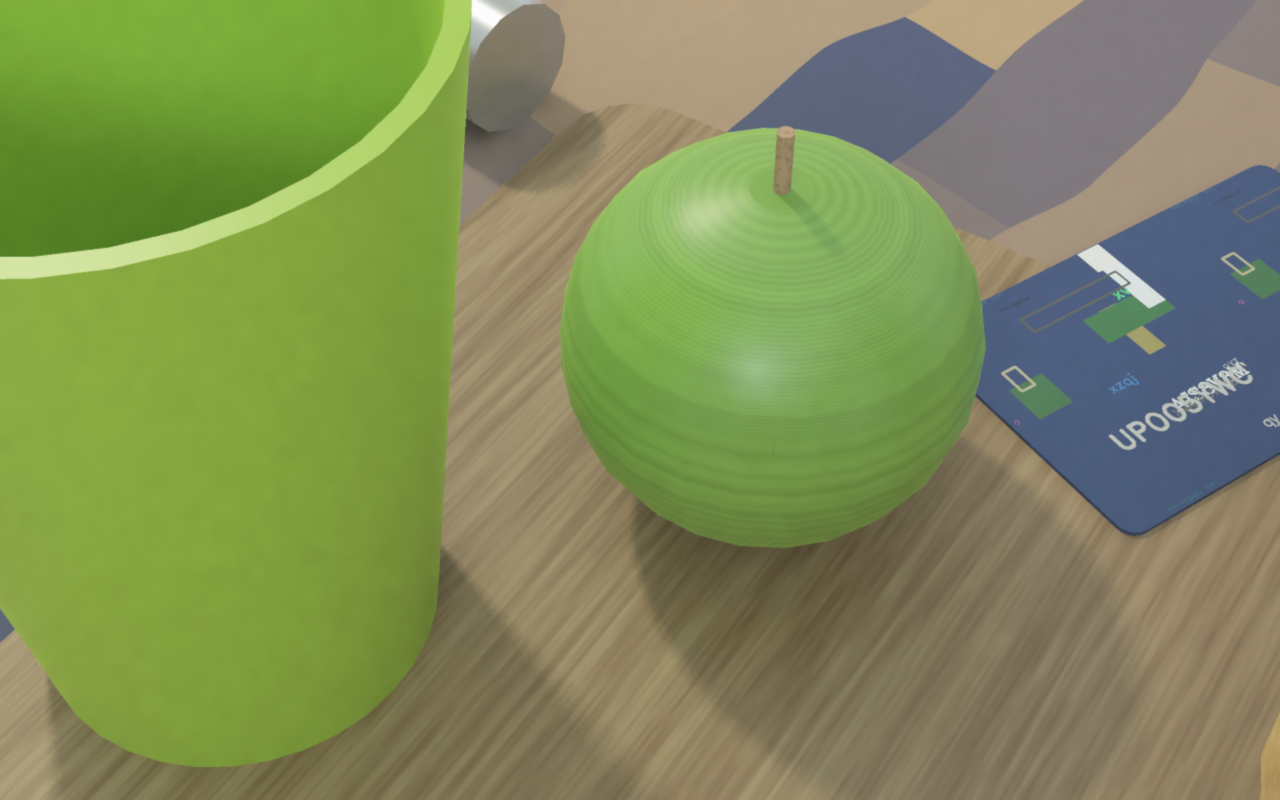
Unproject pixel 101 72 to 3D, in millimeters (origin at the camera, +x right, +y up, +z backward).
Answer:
(-73, 45, -243)

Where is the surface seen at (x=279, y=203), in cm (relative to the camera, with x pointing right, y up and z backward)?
(-3.5, 1.9, -17.5)

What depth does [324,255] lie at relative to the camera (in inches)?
7.18

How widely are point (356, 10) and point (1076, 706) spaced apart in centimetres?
14.2

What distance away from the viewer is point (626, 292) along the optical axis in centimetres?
25.0

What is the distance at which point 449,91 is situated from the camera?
0.190 m

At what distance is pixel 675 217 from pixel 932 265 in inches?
1.44

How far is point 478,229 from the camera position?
1.091 ft

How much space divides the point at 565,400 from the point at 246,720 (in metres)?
0.084

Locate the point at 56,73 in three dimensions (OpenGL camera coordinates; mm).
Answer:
(-78, 44, -241)

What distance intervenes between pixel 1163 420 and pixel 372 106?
14.4 centimetres

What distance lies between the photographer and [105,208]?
256 mm

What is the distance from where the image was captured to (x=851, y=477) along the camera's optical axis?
0.249 m

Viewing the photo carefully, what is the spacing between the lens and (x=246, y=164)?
255 mm

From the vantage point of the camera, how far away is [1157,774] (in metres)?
0.254

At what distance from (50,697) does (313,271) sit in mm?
112

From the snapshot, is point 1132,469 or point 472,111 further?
point 472,111

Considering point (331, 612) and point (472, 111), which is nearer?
point (331, 612)

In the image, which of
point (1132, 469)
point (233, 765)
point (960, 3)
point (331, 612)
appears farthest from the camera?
point (960, 3)

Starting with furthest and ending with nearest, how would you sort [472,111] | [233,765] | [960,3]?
[960,3]
[472,111]
[233,765]

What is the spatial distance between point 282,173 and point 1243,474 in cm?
16.0

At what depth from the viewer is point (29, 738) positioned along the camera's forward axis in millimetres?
258
